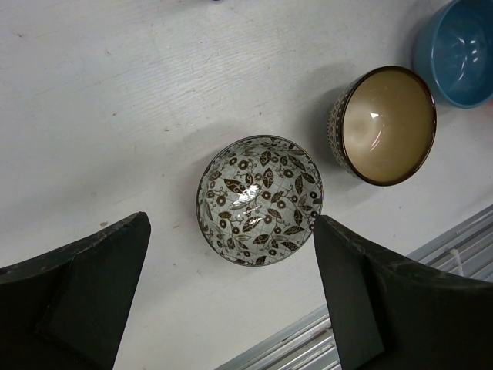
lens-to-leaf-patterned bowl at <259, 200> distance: 31.2 centimeters
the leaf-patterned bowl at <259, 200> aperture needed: 11.6 centimeters
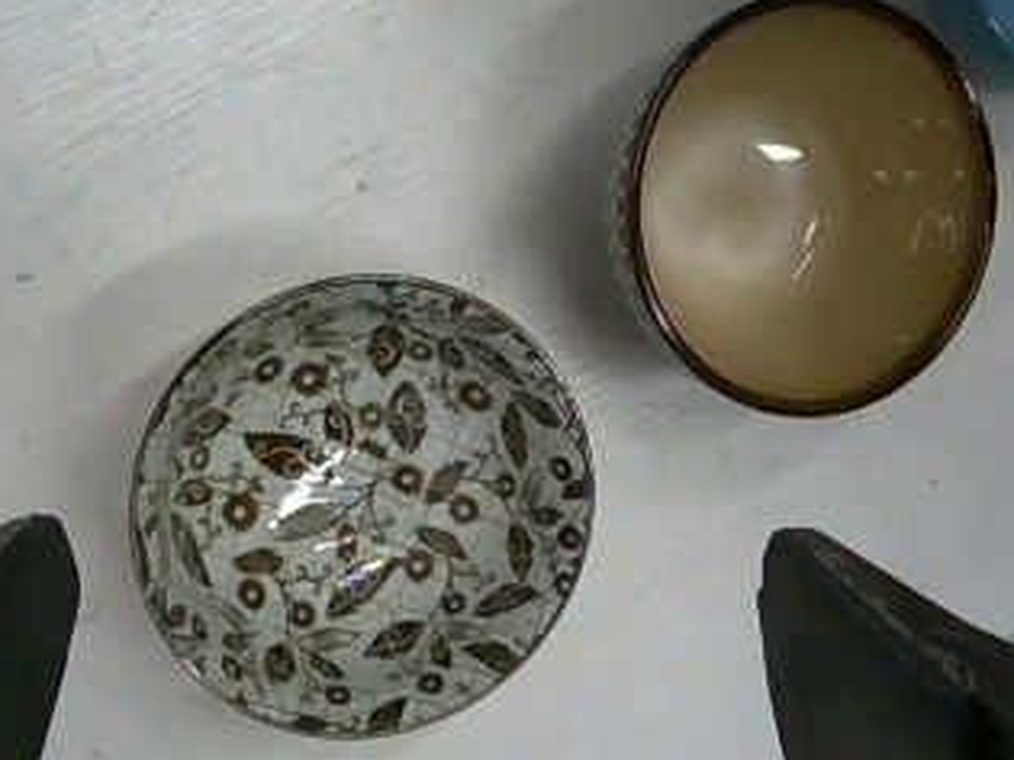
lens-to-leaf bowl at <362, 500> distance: 36.0 centimeters
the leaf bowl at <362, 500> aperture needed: 11.7 centimeters
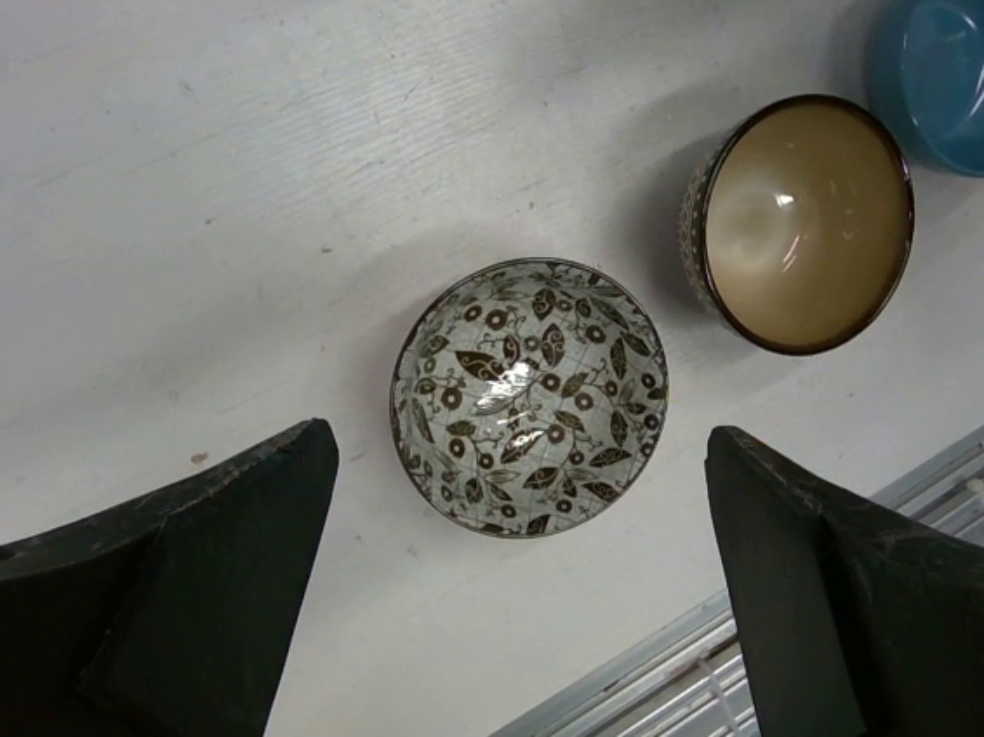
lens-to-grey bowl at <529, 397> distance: 32.5 centimeters
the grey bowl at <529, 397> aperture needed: 11.7 centimeters
